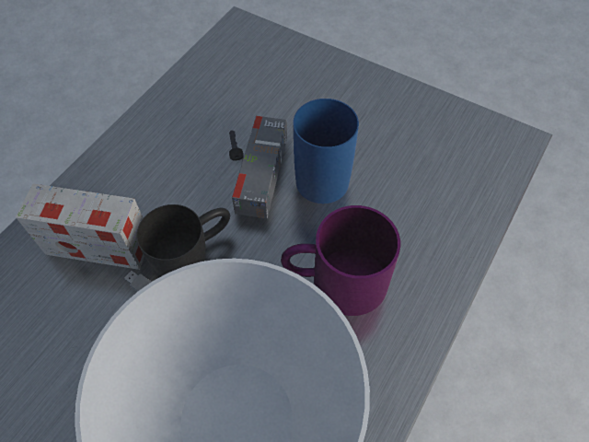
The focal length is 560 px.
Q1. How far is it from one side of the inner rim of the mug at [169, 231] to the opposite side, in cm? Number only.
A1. 6.9

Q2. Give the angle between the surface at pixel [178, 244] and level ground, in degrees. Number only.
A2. 0

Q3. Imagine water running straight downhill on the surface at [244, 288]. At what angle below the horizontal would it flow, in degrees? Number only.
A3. 71

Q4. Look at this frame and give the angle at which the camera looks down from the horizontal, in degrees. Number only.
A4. 58

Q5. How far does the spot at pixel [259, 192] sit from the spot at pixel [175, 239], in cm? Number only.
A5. 11.4

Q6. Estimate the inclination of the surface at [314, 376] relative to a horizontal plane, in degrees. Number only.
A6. 51

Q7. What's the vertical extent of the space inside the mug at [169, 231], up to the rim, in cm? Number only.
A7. 5.4

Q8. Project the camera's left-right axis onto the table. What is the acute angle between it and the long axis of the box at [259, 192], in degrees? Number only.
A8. 80

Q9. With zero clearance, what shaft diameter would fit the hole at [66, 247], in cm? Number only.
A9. 2.6

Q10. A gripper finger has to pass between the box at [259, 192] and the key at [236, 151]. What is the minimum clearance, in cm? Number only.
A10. 1.0

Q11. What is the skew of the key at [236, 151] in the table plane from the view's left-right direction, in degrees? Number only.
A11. 79

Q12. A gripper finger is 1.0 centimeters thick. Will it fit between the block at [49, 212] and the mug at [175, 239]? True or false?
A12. false

